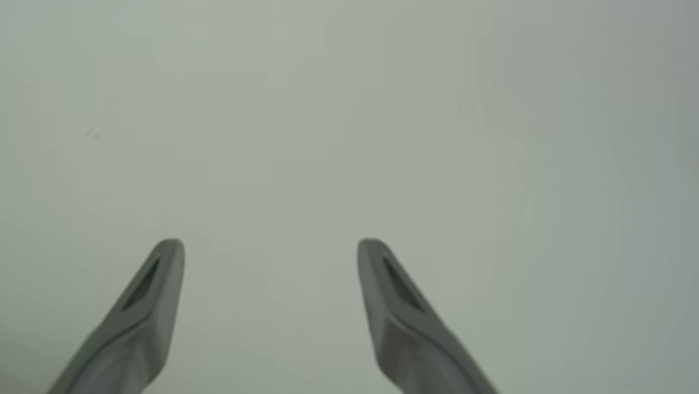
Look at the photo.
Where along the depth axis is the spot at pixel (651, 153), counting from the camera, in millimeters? The camera is 545 millimeters from the spot at pixel (651, 153).
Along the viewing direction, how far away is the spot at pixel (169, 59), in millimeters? That's 542 millimeters.
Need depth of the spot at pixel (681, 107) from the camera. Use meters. Roughly 0.545 meters.
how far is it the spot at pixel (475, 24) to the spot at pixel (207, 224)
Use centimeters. Looks like 40.1 centimeters.
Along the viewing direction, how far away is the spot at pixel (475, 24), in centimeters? Around 54.4 centimeters.
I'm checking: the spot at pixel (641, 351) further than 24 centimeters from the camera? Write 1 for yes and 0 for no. 1
